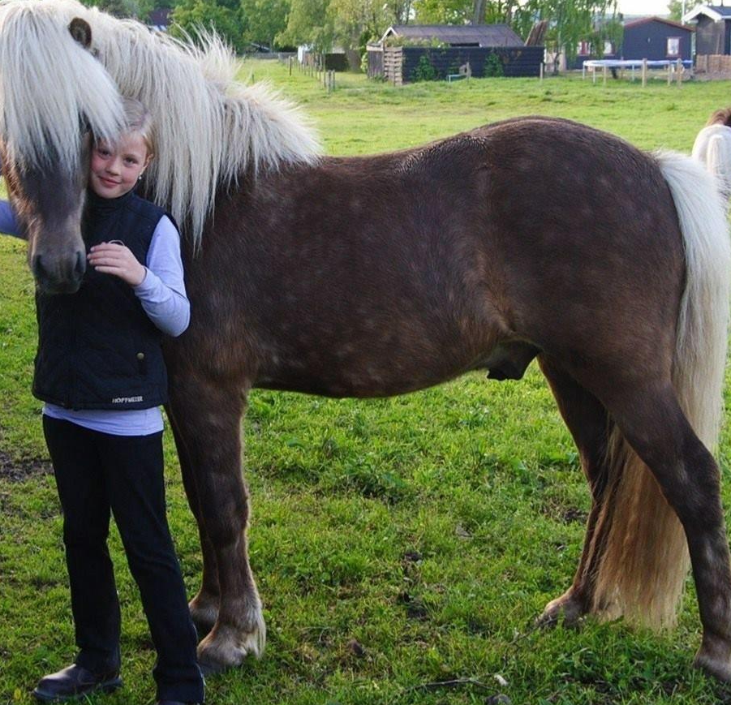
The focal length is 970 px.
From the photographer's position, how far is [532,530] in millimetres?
4594

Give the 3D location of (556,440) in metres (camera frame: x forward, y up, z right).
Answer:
(5.71, -0.52, 1.12)

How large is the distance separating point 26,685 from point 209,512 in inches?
35.1

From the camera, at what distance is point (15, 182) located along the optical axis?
2.89 metres

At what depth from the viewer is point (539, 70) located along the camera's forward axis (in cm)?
4679

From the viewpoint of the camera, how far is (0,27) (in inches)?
115

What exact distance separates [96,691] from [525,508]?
231 centimetres

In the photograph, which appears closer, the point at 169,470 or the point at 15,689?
the point at 15,689

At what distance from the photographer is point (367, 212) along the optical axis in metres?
3.44

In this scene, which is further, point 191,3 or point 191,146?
point 191,3

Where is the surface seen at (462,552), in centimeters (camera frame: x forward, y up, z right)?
(444, -91, 44)

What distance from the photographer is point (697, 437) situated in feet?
11.2

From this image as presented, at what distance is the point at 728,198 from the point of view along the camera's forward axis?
155 inches

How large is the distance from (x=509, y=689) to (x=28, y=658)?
1.75 metres

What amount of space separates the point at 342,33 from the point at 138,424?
60278mm

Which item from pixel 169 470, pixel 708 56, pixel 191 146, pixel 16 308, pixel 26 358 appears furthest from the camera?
pixel 708 56

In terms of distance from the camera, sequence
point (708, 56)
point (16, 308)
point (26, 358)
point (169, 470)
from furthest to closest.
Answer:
1. point (708, 56)
2. point (16, 308)
3. point (26, 358)
4. point (169, 470)

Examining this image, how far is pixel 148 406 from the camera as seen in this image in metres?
2.95

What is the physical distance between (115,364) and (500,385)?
4234 millimetres

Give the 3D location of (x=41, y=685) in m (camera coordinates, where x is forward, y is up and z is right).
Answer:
(3.35, -1.15, -1.12)

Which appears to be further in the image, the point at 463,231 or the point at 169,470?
the point at 169,470

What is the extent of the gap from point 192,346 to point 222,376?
152 millimetres

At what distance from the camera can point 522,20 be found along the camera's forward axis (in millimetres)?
62994
